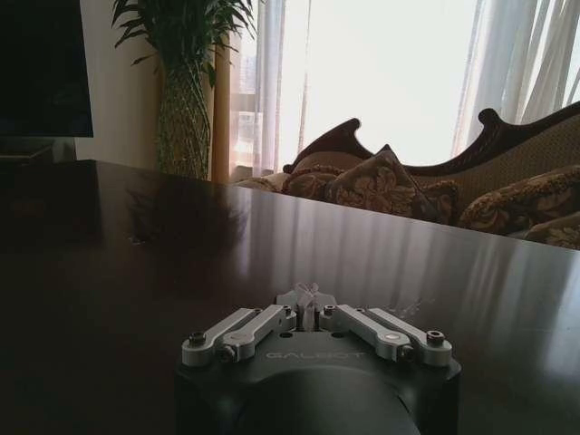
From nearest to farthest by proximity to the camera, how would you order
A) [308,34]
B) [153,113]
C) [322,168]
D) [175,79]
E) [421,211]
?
[421,211], [322,168], [175,79], [308,34], [153,113]

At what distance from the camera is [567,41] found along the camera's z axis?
64.36 inches

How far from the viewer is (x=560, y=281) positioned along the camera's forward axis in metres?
0.287

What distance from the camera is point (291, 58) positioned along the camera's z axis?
2282mm

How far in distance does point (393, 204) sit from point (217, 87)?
1736mm

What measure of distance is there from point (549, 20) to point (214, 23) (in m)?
1.646

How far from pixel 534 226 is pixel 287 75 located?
5.726 ft

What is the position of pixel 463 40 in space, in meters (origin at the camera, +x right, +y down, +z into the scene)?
(0.934, -0.944, 1.830)

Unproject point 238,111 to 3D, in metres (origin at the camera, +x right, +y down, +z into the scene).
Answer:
(-0.340, -0.809, 2.608)

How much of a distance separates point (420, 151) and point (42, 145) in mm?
2282

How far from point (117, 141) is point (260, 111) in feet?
3.359

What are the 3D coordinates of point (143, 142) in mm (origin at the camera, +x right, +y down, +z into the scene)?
(-1063, -587, 2656)

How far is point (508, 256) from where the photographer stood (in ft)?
1.066

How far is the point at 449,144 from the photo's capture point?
197.9 centimetres

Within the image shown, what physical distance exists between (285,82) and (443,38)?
0.971 meters

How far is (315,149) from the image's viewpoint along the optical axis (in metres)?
1.720

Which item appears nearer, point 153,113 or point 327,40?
point 327,40

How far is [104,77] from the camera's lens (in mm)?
2283

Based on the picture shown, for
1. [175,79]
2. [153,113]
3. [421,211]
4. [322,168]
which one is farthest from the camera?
[153,113]

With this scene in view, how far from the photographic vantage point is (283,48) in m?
2.291

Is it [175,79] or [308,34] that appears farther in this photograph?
[308,34]

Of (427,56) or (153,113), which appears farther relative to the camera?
(153,113)

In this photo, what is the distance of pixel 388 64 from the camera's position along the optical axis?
79.73 inches
